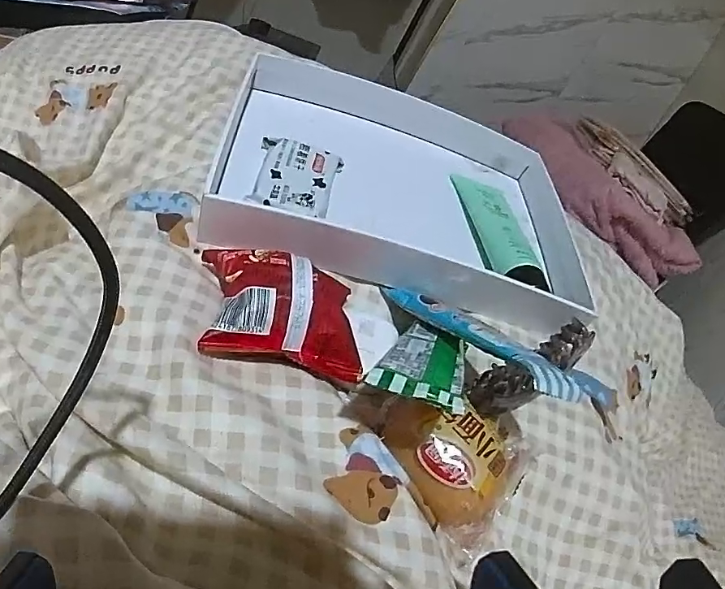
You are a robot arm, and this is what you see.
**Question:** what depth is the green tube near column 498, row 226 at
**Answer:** 14.3 in

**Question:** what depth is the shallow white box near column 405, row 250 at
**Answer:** 11.3 in

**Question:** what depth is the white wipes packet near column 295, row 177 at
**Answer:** 12.5 in

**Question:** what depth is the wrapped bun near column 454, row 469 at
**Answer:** 8.4 in

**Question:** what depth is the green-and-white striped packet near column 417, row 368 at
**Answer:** 8.3 in

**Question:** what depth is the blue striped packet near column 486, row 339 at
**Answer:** 9.0 in

